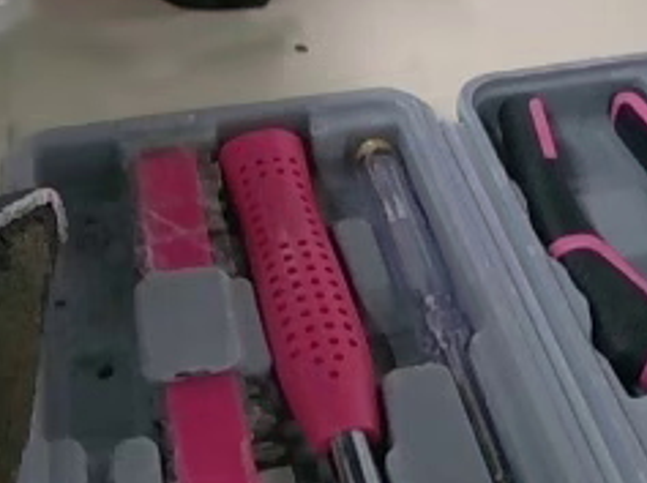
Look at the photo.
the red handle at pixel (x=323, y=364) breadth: 0.8 in.
